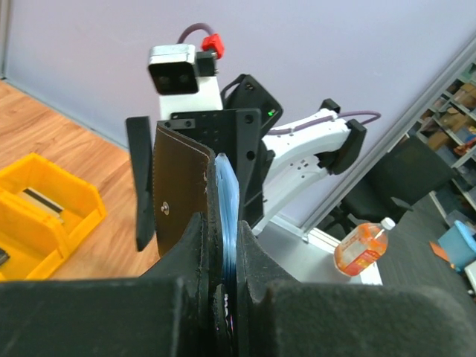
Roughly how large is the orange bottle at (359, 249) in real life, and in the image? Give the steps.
Physical size ≈ 20.8 cm
Edge pixels: (338, 269), (392, 220)
Apparent size = √((392 − 338)² + (269 − 220)²) = 73 px
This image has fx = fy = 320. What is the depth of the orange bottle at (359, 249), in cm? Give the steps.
Distance from the camera = focal length × physical size ÷ apparent size = 320 × 20.8 ÷ 73 = 91.2 cm
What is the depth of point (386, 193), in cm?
244.4
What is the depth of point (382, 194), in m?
2.462
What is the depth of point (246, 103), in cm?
35.6
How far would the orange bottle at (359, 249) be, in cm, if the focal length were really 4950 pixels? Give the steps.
Distance from the camera = focal length × physical size ÷ apparent size = 4950 × 20.8 ÷ 73 = 1410.4 cm
